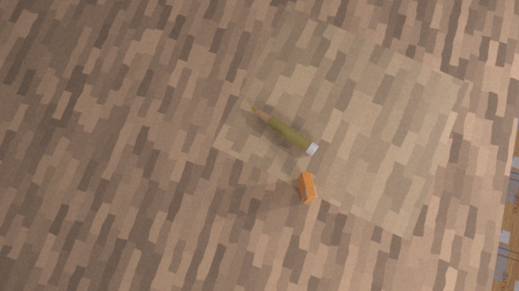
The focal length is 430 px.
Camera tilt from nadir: 14 degrees
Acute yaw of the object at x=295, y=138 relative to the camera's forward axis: 59 degrees
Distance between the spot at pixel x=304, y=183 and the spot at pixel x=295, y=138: 85 millimetres
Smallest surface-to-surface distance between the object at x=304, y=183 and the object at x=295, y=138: 33 millimetres
